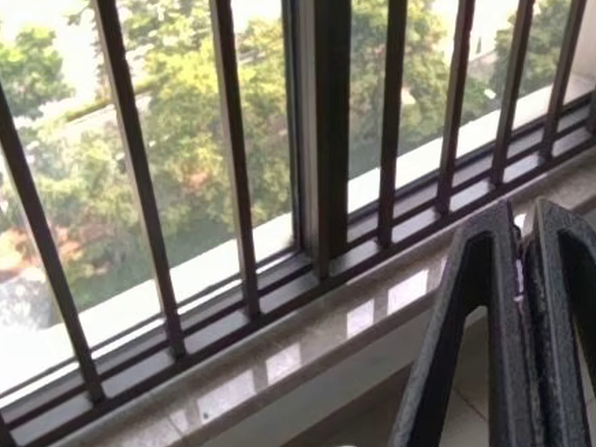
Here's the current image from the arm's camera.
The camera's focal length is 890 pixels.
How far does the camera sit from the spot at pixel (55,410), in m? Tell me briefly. Approximately 1.30 m.
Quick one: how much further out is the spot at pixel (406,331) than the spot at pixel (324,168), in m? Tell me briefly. 0.20 m more distance.
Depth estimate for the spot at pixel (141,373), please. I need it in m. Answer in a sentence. It's roughly 1.35 m from the lens.
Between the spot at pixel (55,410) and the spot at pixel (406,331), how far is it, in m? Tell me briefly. About 0.57 m apart.
